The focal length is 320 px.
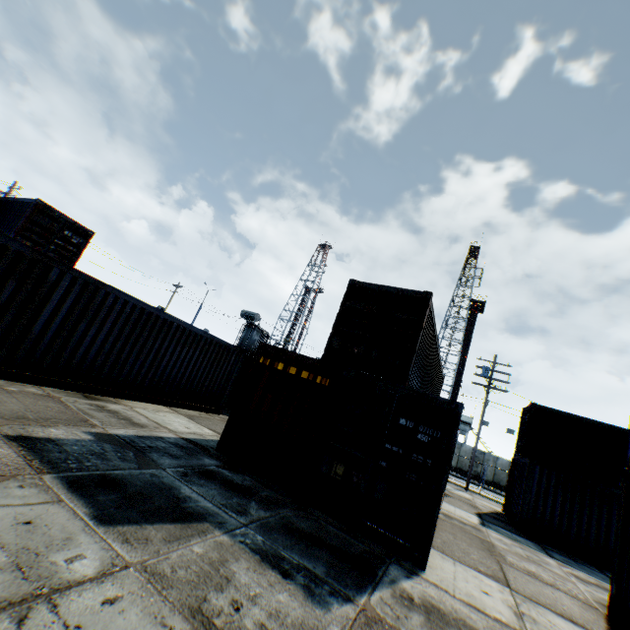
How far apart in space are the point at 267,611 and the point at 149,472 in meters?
3.16

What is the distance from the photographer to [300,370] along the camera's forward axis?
26.3ft

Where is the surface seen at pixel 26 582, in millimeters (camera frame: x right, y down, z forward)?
(-2245, 2076, 2447)

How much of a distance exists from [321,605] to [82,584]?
7.93ft

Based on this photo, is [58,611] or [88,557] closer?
[58,611]

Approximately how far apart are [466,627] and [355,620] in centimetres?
189

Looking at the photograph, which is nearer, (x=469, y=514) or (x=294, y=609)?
(x=294, y=609)

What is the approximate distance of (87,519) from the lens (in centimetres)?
347

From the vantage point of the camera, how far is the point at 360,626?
3418 millimetres

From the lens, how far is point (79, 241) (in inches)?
619

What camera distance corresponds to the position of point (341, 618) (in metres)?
3.43

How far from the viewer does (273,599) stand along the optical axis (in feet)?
10.9

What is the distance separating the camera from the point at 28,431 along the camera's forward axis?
508cm

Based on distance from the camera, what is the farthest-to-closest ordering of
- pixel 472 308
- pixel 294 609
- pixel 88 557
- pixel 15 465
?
1. pixel 472 308
2. pixel 15 465
3. pixel 294 609
4. pixel 88 557

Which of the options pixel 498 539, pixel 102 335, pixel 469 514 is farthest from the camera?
pixel 469 514

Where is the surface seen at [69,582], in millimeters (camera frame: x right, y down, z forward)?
(-2022, 2201, 2594)

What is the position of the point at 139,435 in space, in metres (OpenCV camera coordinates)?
(-3.90, 2.68, 6.99)

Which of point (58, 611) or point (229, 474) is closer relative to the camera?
point (58, 611)

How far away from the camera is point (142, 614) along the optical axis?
100 inches

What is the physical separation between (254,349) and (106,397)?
801 inches

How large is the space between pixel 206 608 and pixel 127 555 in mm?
971

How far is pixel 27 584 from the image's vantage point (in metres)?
2.43

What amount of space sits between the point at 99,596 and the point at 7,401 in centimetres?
546
